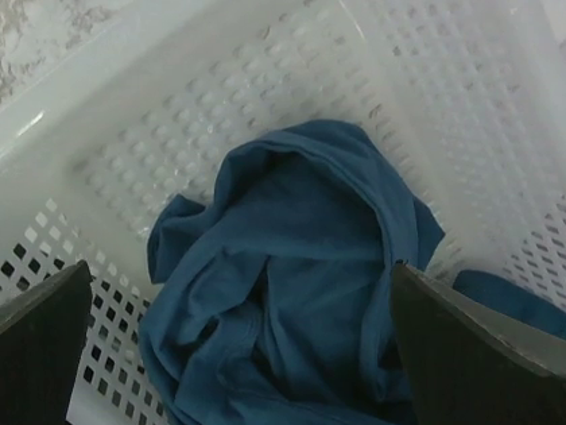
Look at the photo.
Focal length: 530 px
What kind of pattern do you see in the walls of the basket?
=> The basket's walls have a grid of small holes.
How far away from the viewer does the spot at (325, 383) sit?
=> about 299 mm
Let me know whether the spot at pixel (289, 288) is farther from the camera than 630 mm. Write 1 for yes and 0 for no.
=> 0
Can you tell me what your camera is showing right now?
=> My camera shows crumpled dark teal-blue fabric lying in a white perforated plastic basket, with dark gripper fingers at the lower left and right edges.
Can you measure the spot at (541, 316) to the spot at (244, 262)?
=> about 199 mm
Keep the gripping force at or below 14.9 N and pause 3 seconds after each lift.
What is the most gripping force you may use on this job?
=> I may use at most 14.9 N of gripping force.
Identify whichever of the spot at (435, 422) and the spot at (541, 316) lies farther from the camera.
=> the spot at (541, 316)
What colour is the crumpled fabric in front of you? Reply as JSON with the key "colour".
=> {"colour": "dark teal blue"}
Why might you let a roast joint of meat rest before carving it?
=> Resting lets the juices settle back through the meat, so less runs out when it is carved.
